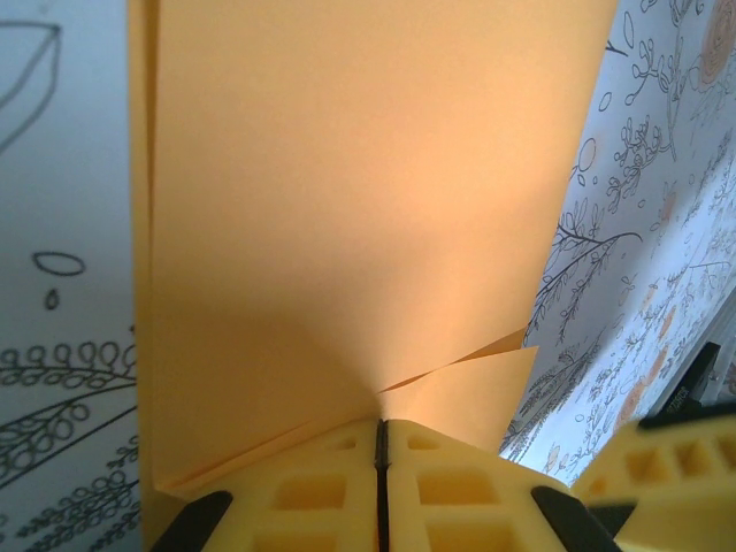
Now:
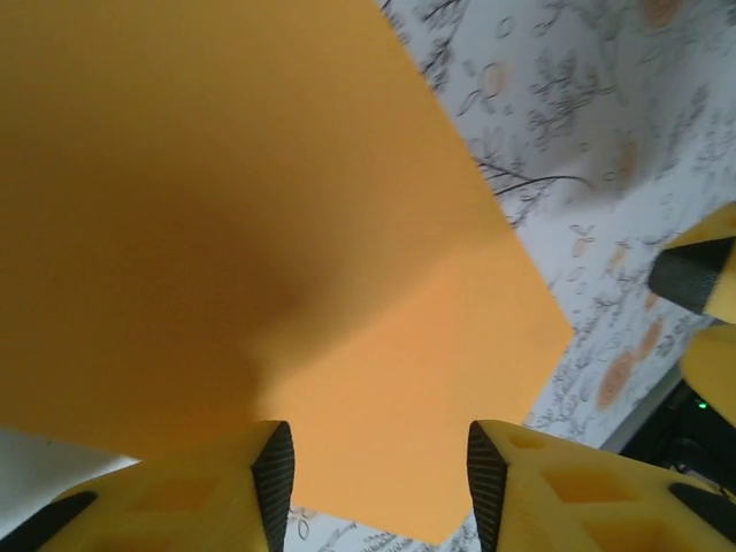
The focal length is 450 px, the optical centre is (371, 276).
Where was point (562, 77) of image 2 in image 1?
[636, 142]
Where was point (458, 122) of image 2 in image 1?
[557, 199]
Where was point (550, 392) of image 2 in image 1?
[581, 432]
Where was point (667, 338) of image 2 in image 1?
[668, 361]
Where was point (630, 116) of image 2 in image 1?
[677, 169]
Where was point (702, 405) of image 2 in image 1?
hidden
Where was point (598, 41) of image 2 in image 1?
[666, 104]
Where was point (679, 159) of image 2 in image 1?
[702, 200]
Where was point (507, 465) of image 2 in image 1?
on the gripper
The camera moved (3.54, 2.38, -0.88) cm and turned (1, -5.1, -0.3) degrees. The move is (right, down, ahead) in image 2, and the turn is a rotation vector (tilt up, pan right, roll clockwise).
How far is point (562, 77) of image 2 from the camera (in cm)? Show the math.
In image 1: (636, 142)
Lens distortion: small
With the camera's turn undone = (636, 142) rotated by (-1, 5.1, 0.3) degrees = (692, 144)
Shift in x = 692 - 562 = 130 px
Pixels from centre = 692 - 371 = 321 px
Depth = (focal length * move right - pixels from centre * move ahead) / shift = (450 * 3.54 - 321 * (-0.88)) / 130 = (1593 - (-282.48)) / 130 = 1875.48 / 130 = 14.4 cm
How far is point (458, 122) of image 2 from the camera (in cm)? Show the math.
In image 1: (557, 199)
Lens distortion: small
With the camera's turn undone = (557, 199) rotated by (-1, 5.1, 0.3) degrees = (606, 205)
Shift in x = 606 - 458 = 148 px
Pixels from centre = 606 - 371 = 235 px
Depth = (focal length * move right - pixels from centre * move ahead) / shift = (450 * 3.54 - 235 * (-0.88)) / 148 = (1593 - (-206.8)) / 148 = 1799.8 / 148 = 12.2 cm
